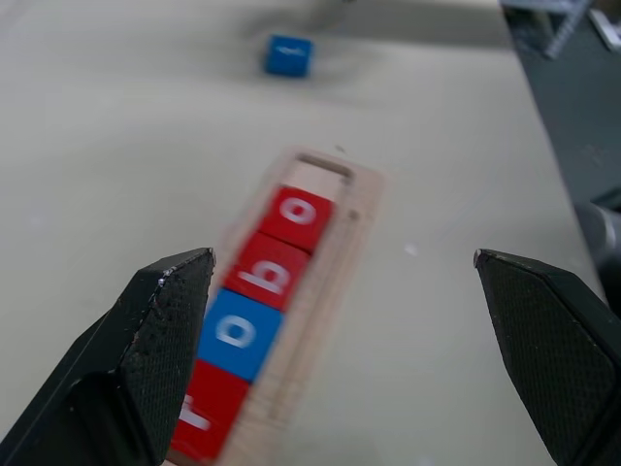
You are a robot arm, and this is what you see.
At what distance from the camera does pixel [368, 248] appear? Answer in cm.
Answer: 18.9 centimeters
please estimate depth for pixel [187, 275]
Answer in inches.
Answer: 3.3 inches
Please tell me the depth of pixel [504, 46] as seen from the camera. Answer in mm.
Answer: 291 millimeters
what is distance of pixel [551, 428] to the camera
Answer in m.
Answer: 0.069 meters
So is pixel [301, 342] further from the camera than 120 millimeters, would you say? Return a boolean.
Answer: True
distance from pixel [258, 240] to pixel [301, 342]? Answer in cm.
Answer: 5.1 centimeters
